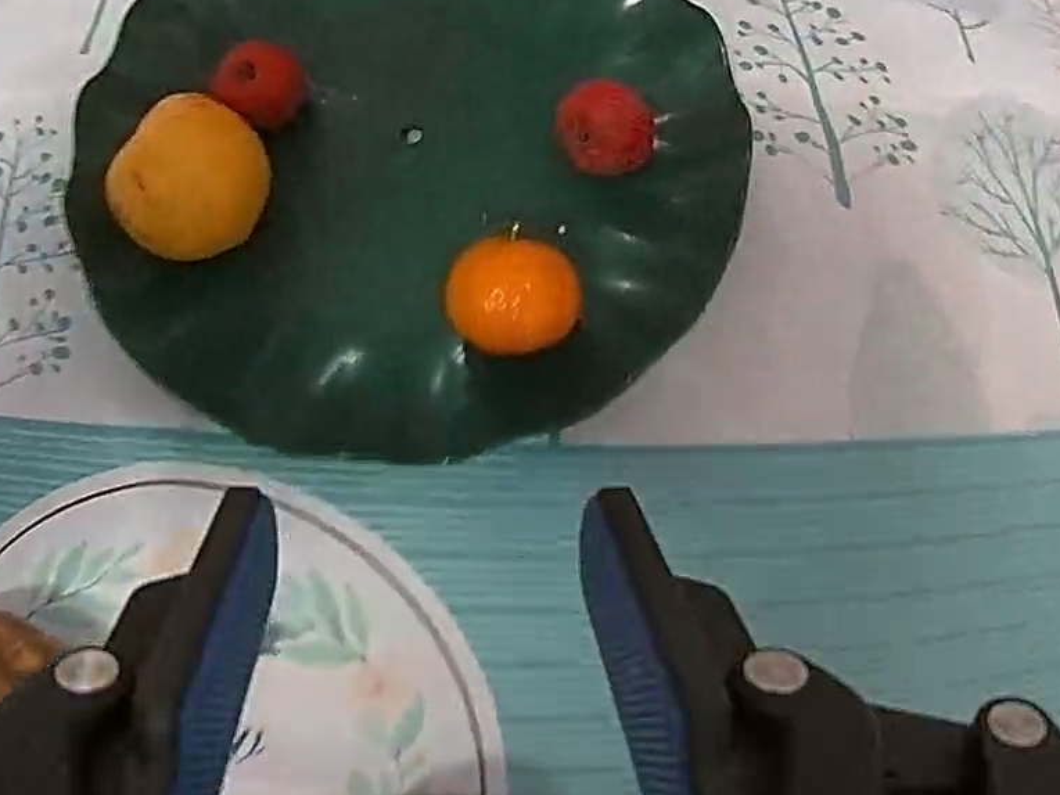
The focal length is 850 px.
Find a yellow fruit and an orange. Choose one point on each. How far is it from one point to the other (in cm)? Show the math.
Yellow fruit: pixel (189, 182), depth ≈ 25.0 cm
Orange: pixel (511, 294), depth ≈ 24.1 cm
Difference across the image ≈ 10.3 cm
Depth difference = 25.0 - 24.1 = 0.9 cm
Distance = sqrt(difference across the image^2 + depth difference^2) = sqrt(10.3^2 + 0.9^2) = 10.3 cm
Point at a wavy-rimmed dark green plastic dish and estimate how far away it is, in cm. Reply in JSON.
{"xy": [442, 13], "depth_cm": 32.3}
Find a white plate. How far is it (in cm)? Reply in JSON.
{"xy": [366, 713], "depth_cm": 23.2}
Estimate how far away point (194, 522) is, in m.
0.258
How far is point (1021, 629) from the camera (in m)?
0.221
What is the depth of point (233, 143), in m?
0.258
